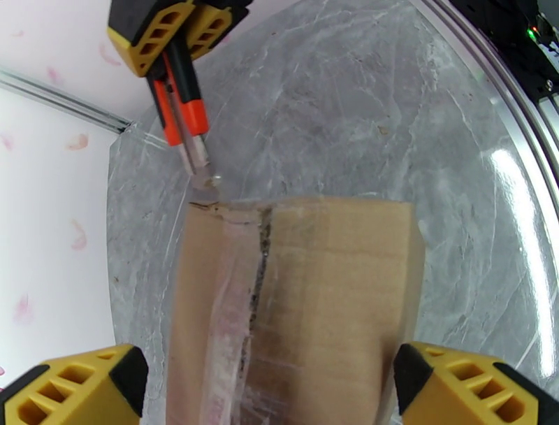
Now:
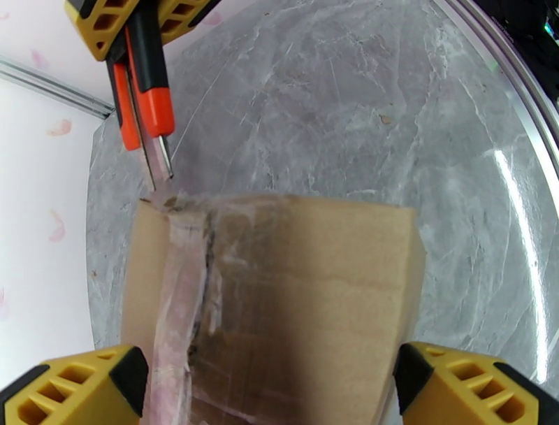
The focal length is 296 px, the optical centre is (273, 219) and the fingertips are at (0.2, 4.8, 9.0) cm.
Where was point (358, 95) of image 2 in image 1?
[359, 109]
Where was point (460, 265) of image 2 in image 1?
[452, 254]
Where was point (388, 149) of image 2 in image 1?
[386, 156]
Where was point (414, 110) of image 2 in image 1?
[408, 121]
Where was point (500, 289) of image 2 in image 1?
[489, 273]
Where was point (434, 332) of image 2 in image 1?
[433, 313]
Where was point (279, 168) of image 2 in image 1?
[292, 176]
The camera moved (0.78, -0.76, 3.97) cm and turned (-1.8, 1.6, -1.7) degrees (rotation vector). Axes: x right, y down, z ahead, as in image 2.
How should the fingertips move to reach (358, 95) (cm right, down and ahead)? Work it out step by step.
In image 1: (359, 109)
Lens distortion: small
With the camera's turn undone = (359, 109) rotated by (1.8, -1.6, 1.7) degrees = (354, 102)
Parallax in y = 102 - 95 = 7 px, too small to triangulate
Depth ~ 26.3 cm
Right of the camera ~ 8.4 cm
Down from the camera ~ -12.2 cm
From the fingertips = (right, down, depth) - fingertips = (8.4, -12.2, 26.3) - (0.2, 4.8, 9.0) = (8.2, -17.0, 17.3) cm
Between the fingers? no
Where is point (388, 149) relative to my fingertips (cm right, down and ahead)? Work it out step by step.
In image 1: (386, 156)
Lens distortion: small
With the camera's turn undone = (386, 156) rotated by (1.8, -1.6, 1.7) degrees = (379, 150)
Parallax in x = 379 - 388 = -9 px, too small to triangulate
Depth ~ 24.0 cm
Right of the camera ~ 10.2 cm
Down from the camera ~ -6.2 cm
From the fingertips = (right, down, depth) - fingertips = (10.2, -6.2, 24.0) - (0.2, 4.8, 9.0) = (10.0, -11.0, 15.0) cm
Between the fingers? no
